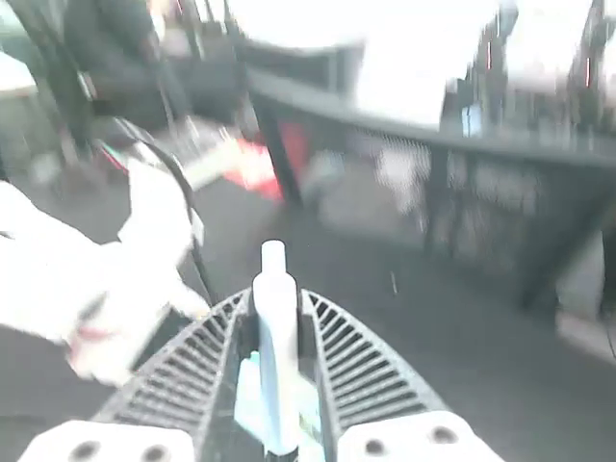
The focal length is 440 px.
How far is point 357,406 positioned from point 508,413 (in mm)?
388

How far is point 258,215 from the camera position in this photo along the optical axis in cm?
67.5

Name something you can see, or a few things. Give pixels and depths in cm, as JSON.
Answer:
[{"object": "smooth white pen", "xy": [274, 366], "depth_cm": 12.7}]

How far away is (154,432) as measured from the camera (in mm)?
74

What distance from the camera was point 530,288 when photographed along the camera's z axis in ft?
1.899

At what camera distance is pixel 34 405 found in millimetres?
402

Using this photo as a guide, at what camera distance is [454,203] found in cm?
53.6

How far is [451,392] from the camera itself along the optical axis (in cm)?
41.7

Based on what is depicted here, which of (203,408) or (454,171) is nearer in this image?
(203,408)

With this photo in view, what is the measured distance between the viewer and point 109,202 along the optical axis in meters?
0.697

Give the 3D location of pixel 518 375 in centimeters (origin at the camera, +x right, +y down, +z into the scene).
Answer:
(21.4, 14.9, 43.5)

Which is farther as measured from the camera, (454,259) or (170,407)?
(454,259)

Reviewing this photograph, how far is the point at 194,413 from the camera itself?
0.082 m

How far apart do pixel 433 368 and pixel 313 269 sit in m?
0.195

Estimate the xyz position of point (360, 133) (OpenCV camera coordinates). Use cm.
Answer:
(6.9, -11.1, 52.2)

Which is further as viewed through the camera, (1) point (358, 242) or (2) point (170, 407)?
(1) point (358, 242)

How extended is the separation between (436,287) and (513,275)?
0.383ft

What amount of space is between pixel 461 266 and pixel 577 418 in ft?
0.740
